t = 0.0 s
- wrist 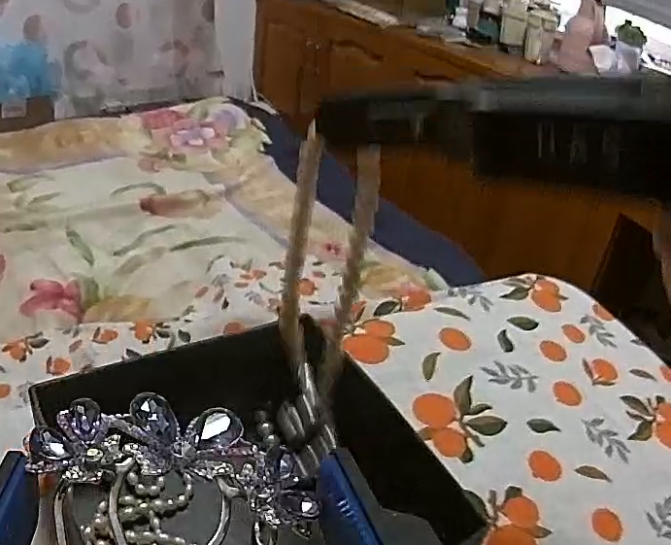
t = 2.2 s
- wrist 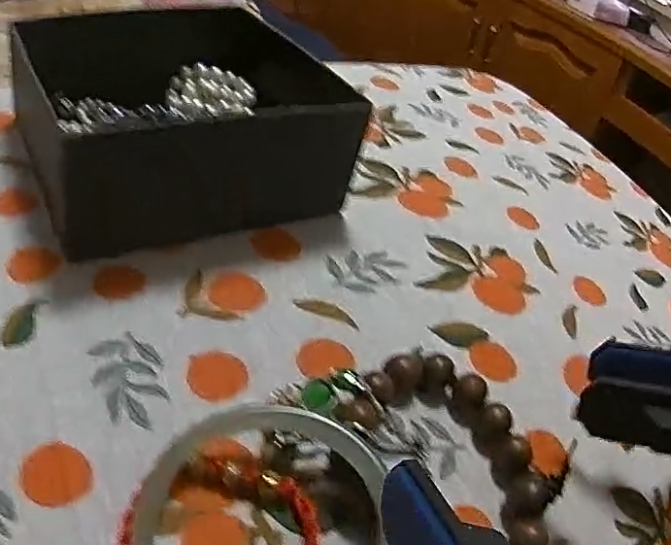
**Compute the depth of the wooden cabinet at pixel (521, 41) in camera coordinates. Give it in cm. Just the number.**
140.0

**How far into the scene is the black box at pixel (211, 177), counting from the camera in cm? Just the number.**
21.8

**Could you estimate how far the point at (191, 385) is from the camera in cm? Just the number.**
18.5

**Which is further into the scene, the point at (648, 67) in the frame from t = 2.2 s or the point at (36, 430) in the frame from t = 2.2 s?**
point at (648, 67) in the frame from t = 2.2 s

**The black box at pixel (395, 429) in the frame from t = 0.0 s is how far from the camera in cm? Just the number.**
23.3

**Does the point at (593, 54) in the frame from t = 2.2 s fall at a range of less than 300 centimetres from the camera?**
Yep.

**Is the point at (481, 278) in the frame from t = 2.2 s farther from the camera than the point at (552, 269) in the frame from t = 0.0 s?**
Nope.

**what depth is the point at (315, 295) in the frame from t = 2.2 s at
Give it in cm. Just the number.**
23.2

